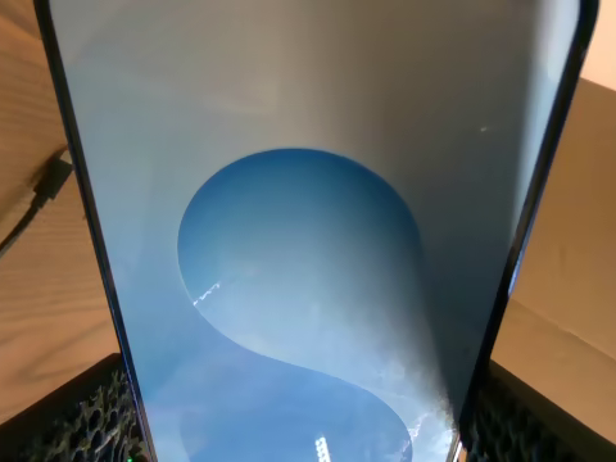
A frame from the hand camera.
How much up-down offset separates the phone from the TCP's approach line in the tool frame (mm)? Format: JSON Count up as positive.
=> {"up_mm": 57}
How much left-right adjustment before the fingers are lined up with the phone (mm)? Format: JSON Count right as positive.
=> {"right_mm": 3}
